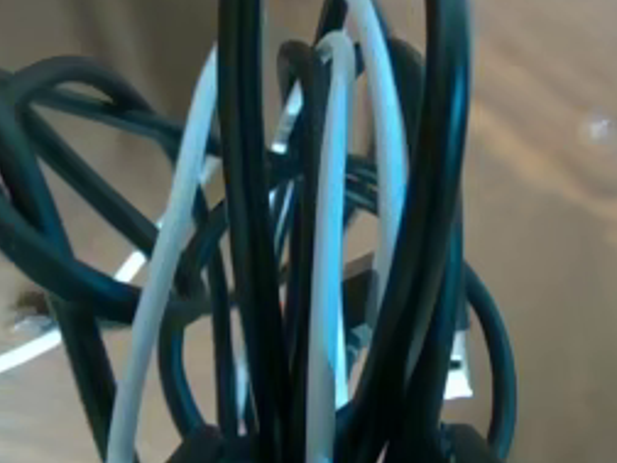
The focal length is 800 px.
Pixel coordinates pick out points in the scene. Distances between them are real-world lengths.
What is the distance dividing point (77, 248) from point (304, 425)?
0.536ft

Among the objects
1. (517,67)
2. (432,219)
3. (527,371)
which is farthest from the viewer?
(527,371)

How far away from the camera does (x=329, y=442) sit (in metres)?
0.091

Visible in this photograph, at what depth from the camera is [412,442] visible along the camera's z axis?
0.293ft

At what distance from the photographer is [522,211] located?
0.352 metres

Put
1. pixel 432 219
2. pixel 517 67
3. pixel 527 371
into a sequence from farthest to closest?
pixel 527 371 → pixel 517 67 → pixel 432 219

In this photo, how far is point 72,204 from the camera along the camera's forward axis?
9.31 inches

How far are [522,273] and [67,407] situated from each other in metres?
0.207

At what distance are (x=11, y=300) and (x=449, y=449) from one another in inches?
7.03

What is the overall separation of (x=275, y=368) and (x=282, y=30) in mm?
193

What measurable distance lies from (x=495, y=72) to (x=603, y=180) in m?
0.095

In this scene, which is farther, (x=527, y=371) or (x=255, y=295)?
(x=527, y=371)

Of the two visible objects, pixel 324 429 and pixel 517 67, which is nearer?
pixel 324 429

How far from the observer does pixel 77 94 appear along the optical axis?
0.231 meters

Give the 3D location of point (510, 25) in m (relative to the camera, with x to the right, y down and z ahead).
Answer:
(0.086, -0.087, 0.330)

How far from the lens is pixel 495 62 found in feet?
1.077

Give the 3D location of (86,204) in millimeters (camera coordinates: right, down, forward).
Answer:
(-65, -8, 238)

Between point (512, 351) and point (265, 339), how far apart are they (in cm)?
28.3

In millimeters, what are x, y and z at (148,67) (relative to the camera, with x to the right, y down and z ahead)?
(-49, -50, 243)

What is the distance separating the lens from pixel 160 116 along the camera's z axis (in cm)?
24.6

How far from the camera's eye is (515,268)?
355 millimetres

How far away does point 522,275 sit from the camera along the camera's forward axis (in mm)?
359
